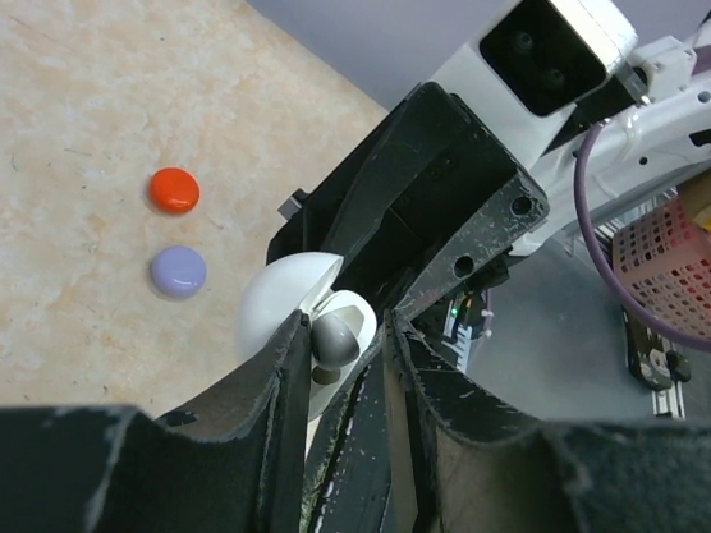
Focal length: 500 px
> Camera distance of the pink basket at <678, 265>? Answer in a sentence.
It's roughly 0.818 m from the lens.
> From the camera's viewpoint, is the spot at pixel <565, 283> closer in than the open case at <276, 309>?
No
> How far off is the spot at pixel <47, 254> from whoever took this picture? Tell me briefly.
Depth: 0.417 m.
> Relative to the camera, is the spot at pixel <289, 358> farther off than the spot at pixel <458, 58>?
No
